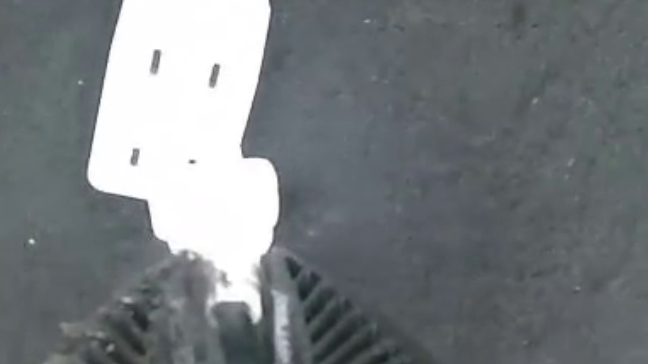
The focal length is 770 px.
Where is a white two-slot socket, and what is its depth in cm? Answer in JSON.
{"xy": [187, 45], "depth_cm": 16.6}
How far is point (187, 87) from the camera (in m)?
0.169
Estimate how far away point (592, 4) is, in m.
0.174
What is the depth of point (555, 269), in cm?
20.5
